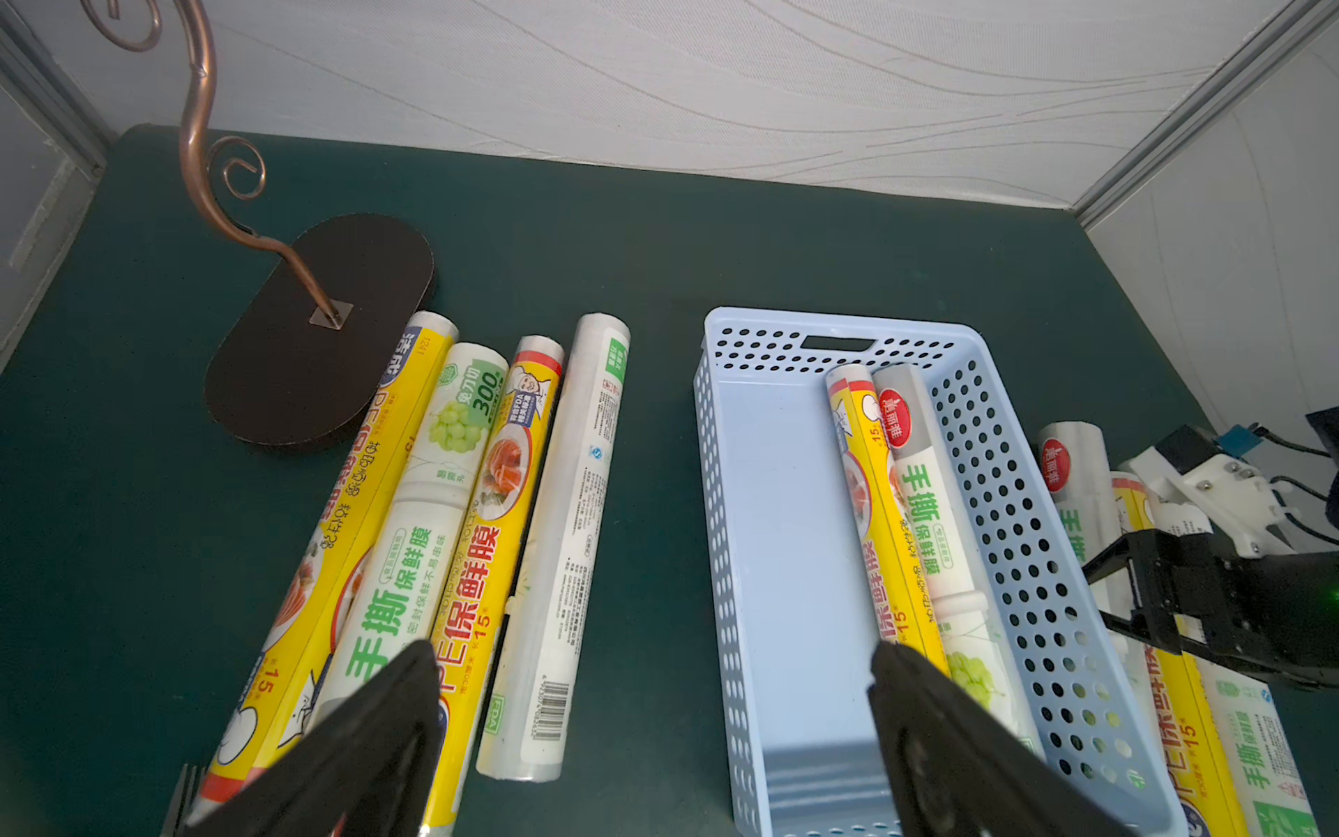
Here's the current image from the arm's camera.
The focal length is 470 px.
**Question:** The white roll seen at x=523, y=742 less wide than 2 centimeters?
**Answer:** No

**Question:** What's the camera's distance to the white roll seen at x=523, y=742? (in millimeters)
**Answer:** 261 millimeters

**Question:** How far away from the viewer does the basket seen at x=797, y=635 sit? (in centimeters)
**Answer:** 35.4 centimeters

